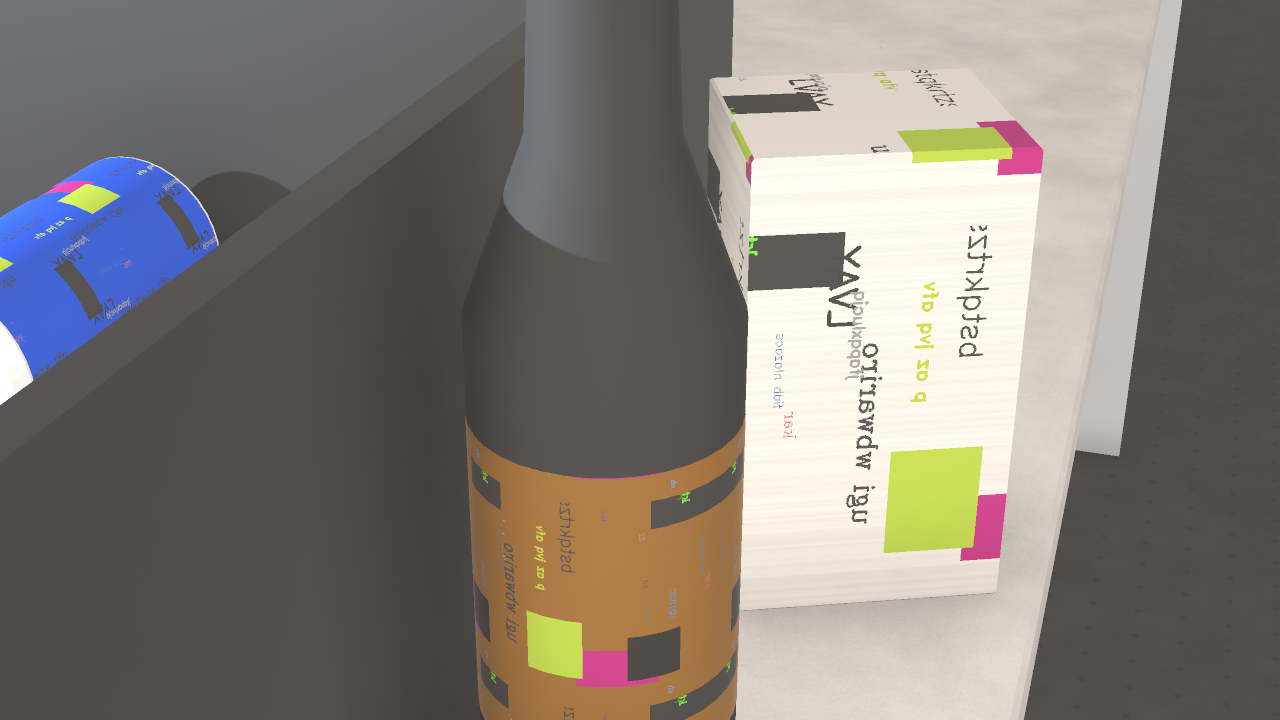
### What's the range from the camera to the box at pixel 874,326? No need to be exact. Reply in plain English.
Seen from the camera, the box at pixel 874,326 lies at a depth of 19 inches.

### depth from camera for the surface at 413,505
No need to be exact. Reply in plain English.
The surface at 413,505 lies at roughly 16 inches from the camera.

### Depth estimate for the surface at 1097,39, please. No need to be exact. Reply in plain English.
The distance between the camera and the surface at 1097,39 comes out to 40 inches.

